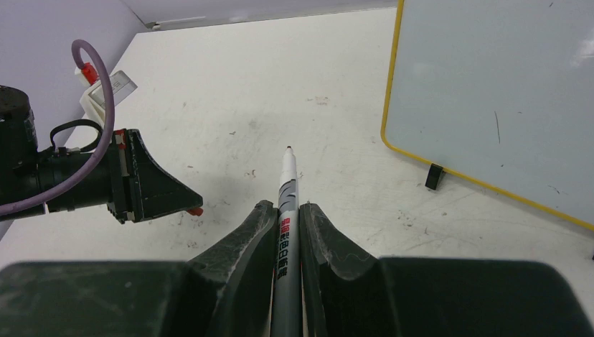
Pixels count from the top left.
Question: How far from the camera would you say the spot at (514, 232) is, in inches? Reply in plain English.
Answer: In camera coordinates, the spot at (514, 232) has a depth of 12.8 in.

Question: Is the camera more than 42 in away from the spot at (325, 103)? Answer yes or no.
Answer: no

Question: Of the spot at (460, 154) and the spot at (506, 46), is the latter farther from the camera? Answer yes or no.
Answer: no

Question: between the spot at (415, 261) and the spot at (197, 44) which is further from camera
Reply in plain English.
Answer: Depth comparison of the spot at (415, 261) and the spot at (197, 44): the farther is the spot at (197, 44).

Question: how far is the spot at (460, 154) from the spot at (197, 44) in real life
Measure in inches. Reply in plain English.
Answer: The straight-line distance between the spot at (197, 44) and the spot at (460, 154) is 24.0 in.

